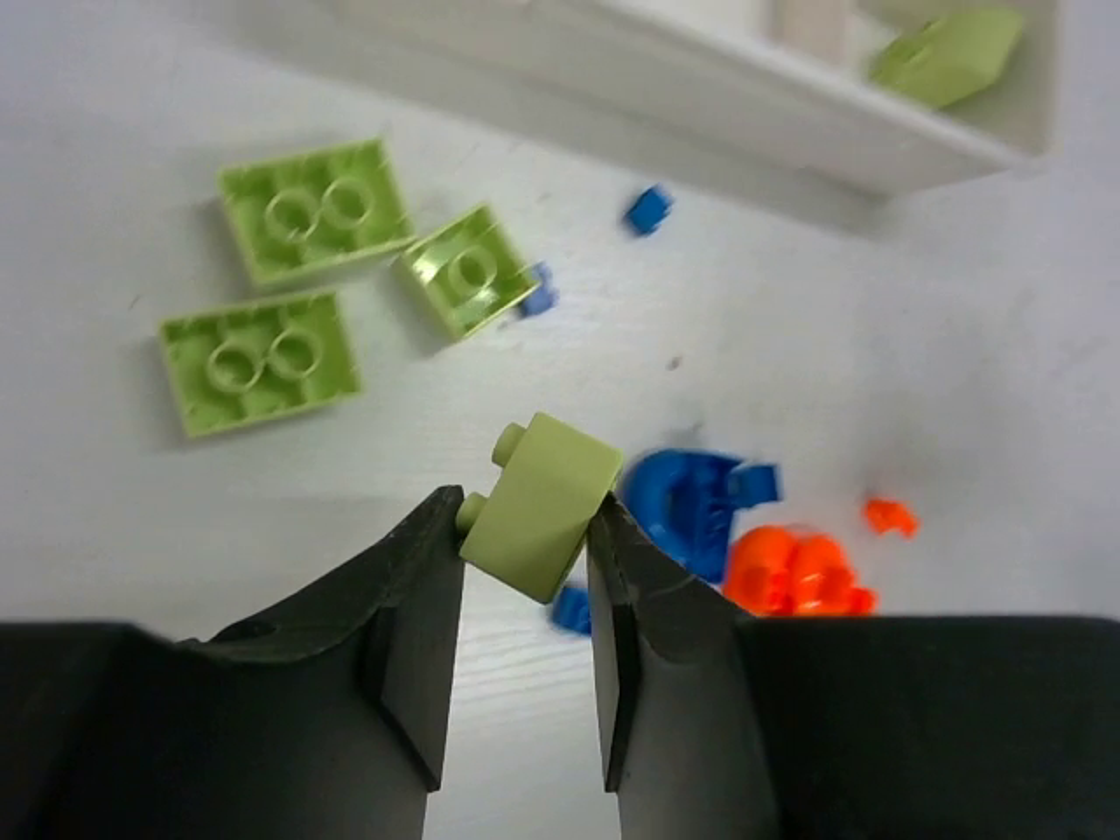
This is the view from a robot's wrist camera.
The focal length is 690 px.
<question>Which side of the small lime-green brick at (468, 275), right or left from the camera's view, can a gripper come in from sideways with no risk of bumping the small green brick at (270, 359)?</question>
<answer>right</answer>
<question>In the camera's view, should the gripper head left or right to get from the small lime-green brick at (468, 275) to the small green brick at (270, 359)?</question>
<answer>left</answer>
